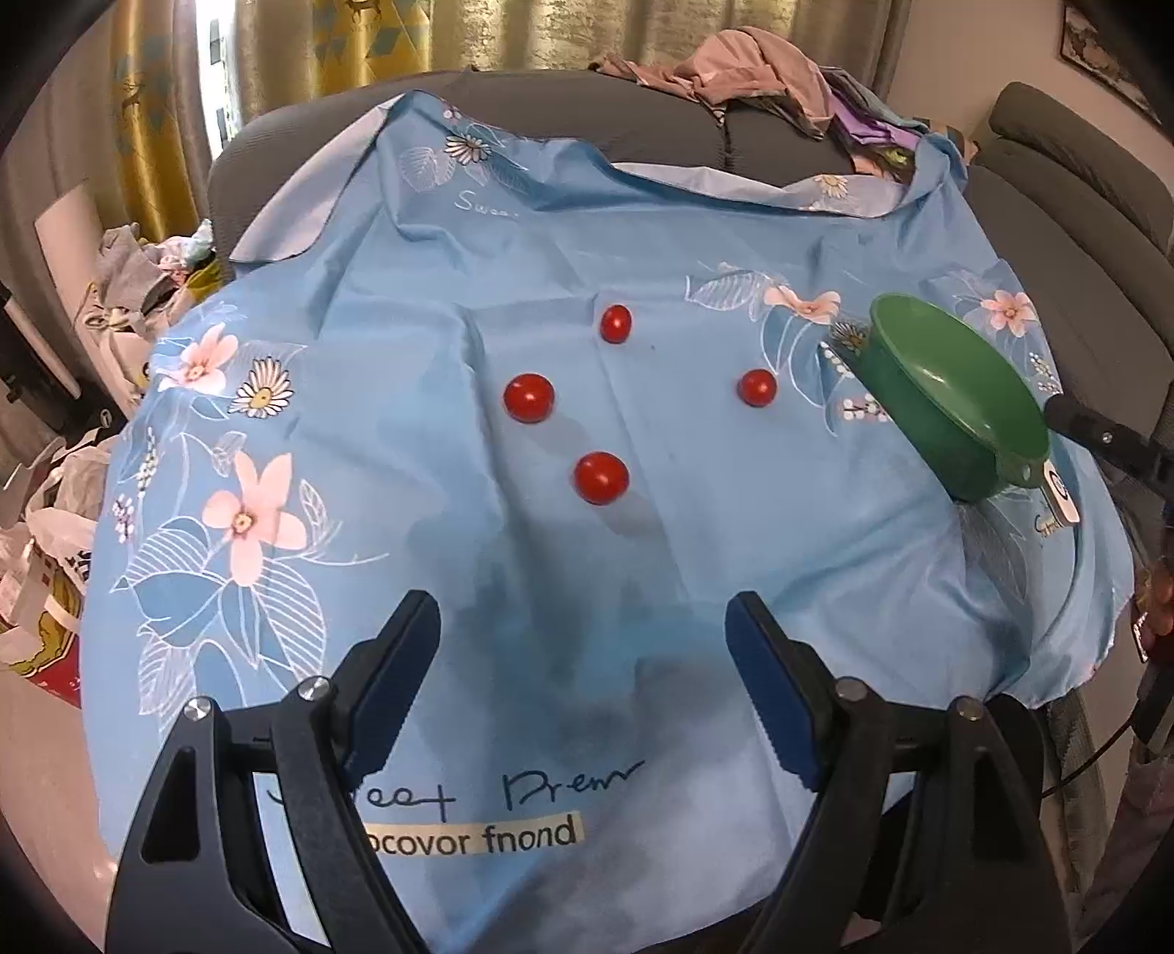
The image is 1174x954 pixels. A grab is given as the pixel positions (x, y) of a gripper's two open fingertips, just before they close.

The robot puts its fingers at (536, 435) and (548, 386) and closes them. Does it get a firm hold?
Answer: Yes

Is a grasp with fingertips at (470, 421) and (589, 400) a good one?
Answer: No

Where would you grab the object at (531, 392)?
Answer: [[503, 379], [577, 429]]

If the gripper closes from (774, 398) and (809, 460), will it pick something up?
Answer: No

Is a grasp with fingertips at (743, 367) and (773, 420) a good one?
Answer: Yes

